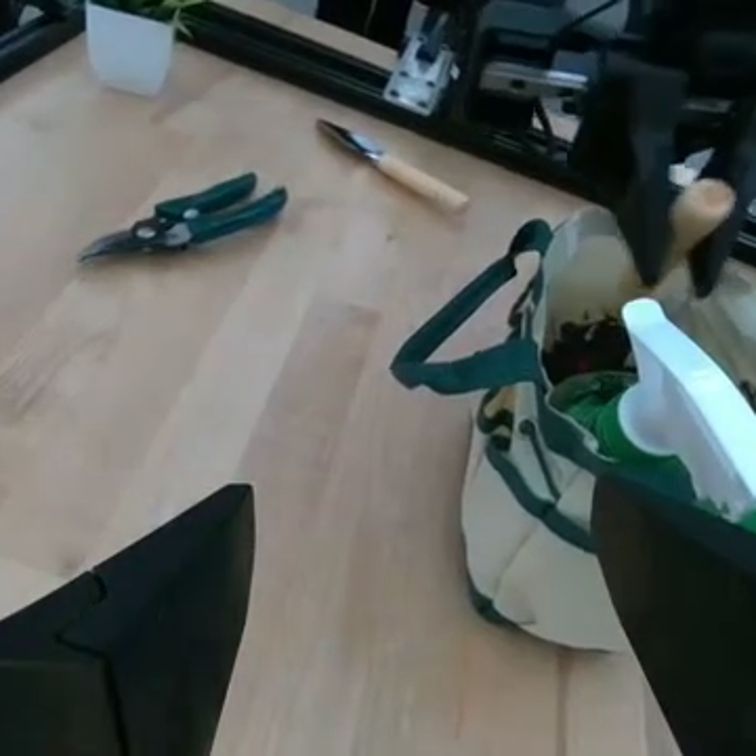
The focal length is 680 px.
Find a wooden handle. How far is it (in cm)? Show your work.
Pixel: (429, 187)
Edges: (381, 159), (464, 207)
Span in pixels = √((464 − 381)² + (207 − 159)²) = 96 px
True span ≈ 8.7 cm
Depth = focal length × true span ÷ span in pixels = 680 × 8.7 ÷ 96 = 61.6 cm
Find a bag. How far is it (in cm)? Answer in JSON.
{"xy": [584, 253], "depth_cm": 31.9}
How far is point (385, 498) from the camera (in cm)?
38.5
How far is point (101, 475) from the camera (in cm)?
34.7
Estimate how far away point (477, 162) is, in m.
0.68
